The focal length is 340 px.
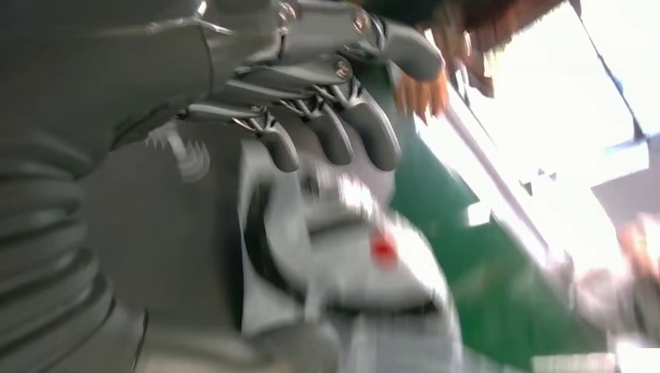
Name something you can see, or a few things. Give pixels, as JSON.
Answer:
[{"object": "blurred package", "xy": [350, 242]}]

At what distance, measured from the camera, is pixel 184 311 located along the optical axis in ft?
0.714
